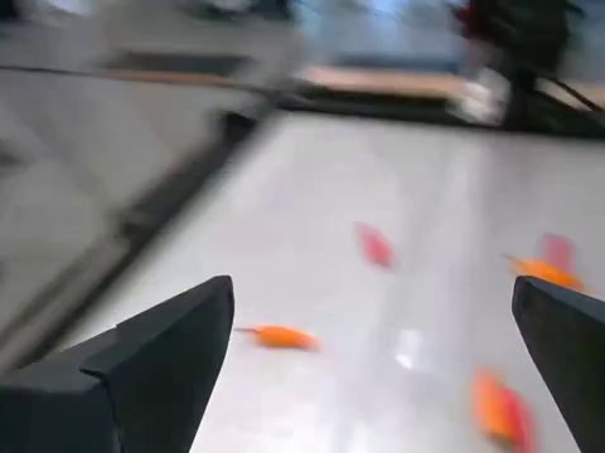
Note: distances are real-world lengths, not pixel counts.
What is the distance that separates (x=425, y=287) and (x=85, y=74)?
3849 mm

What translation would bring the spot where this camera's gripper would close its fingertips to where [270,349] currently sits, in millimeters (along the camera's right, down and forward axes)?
(-47, 86, 247)

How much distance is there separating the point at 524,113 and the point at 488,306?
312 mm

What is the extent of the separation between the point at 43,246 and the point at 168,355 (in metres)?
2.159

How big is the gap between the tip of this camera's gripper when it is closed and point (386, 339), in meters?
0.253

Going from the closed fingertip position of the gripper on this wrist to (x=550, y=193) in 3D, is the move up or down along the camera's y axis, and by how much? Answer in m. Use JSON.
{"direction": "up", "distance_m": 0.059}

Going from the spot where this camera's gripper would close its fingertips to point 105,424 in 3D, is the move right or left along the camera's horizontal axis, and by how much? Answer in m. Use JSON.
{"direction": "left", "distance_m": 0.047}

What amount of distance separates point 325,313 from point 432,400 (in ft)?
0.391

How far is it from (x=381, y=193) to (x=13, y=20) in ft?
17.500

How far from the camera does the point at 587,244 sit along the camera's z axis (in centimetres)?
38.3

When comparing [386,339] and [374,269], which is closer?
[386,339]

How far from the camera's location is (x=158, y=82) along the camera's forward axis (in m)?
3.157

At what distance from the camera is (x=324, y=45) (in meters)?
3.259

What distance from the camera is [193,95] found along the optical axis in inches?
114.35

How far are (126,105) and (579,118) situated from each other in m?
2.976

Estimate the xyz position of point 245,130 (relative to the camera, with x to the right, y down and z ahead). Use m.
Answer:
(-0.086, -0.147, 0.633)

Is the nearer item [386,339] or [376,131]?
[386,339]

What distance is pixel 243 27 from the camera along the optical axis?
387.4cm

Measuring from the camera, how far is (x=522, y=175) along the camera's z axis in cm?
47.5

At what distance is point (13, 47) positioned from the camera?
4220 mm

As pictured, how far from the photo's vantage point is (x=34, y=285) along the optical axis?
173.3cm

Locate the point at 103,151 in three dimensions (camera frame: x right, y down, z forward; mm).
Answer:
(-1156, -439, 2492)

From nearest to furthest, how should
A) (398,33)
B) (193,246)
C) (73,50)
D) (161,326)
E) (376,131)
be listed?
(161,326) < (193,246) < (376,131) < (398,33) < (73,50)

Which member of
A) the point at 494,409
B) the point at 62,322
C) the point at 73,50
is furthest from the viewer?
the point at 73,50

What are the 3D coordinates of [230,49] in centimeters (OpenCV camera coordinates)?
(-59.9, -147.9, 348.0)

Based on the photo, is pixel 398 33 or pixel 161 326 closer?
pixel 161 326

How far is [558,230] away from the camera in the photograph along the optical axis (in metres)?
0.402
